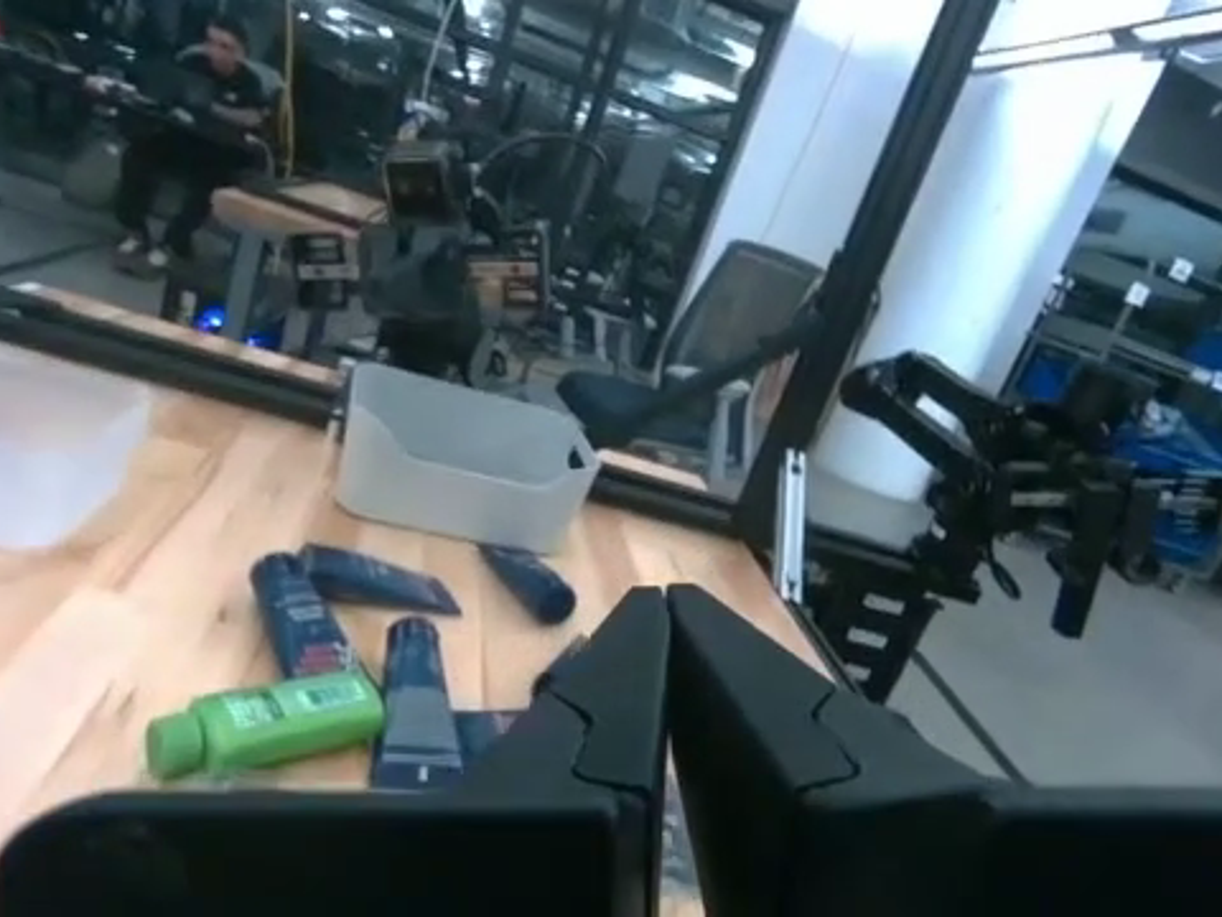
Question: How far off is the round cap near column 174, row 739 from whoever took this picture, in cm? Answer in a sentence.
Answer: In camera coordinates, the round cap near column 174, row 739 has a depth of 33.5 cm.

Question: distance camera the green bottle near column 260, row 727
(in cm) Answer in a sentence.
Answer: The distance between the lens and the green bottle near column 260, row 727 is 35.0 cm.

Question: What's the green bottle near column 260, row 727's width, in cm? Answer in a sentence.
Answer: For the green bottle near column 260, row 727, the width is 3.3 cm.

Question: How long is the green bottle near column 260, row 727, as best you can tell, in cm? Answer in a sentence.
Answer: End to end, the green bottle near column 260, row 727 spans about 9.8 cm.

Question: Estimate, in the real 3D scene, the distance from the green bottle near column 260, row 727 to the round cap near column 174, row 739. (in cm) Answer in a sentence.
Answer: The 3D distance between the green bottle near column 260, row 727 and the round cap near column 174, row 739 comes to 3.3 cm.

